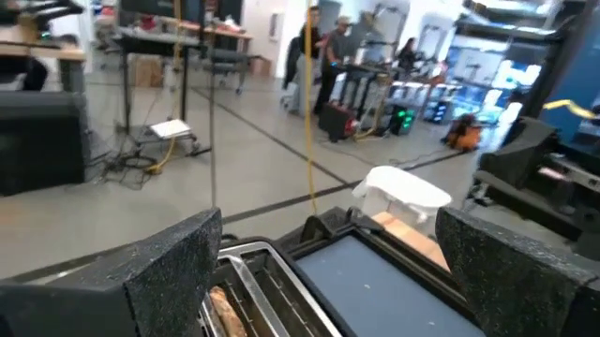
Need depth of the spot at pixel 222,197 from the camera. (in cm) The camera is separated from the spot at pixel 222,197 by 230.5 centimetres.
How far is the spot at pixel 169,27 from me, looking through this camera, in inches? The spot at pixel 169,27 has a depth from the camera of 103.6 inches.
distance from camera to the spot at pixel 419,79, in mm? Relative to the camera, the spot at pixel 419,79 sits at a depth of 5023 millimetres.
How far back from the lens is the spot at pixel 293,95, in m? Relative to the camera, the spot at pixel 293,95 sits at a depth of 4.995 metres.
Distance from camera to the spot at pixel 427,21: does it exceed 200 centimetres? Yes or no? yes
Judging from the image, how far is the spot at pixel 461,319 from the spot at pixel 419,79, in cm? The real-world distance between the spot at pixel 461,319 and the spot at pixel 419,79 is approximately 511.0 centimetres.
